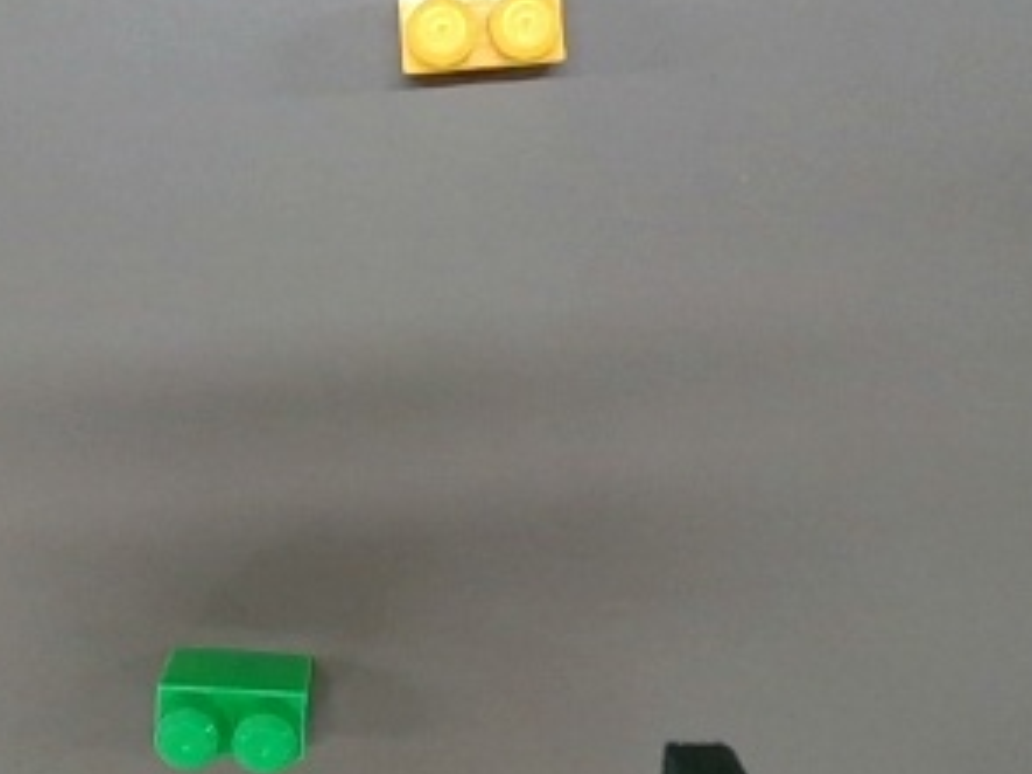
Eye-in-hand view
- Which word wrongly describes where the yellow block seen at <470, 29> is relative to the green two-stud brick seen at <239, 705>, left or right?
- left
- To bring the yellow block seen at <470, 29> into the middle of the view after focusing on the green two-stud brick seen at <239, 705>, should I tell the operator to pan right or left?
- right
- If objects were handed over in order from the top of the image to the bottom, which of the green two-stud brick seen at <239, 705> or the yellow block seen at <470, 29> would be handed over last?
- the green two-stud brick
